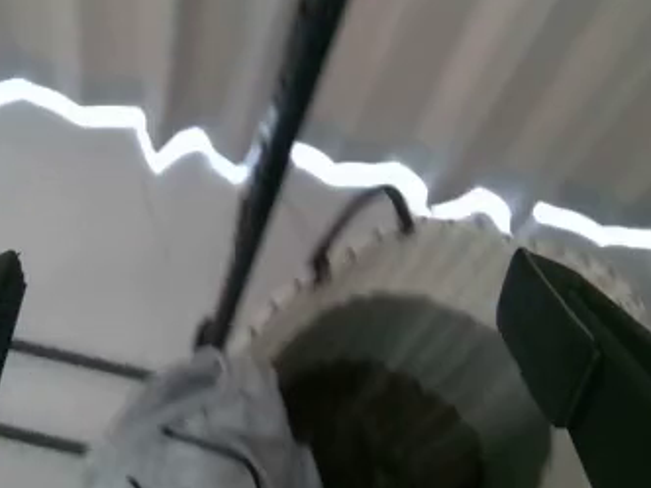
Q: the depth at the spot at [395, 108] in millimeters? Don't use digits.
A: one thousand three hundred twenty-one millimetres
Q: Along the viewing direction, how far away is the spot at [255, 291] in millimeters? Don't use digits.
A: one thousand one hundred forty-nine millimetres
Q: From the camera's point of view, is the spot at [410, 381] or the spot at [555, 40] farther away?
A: the spot at [555, 40]
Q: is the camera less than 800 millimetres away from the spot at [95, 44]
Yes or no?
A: no
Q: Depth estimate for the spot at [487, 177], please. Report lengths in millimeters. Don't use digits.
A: one thousand four hundred sixteen millimetres
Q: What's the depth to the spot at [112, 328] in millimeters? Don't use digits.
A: one thousand ten millimetres
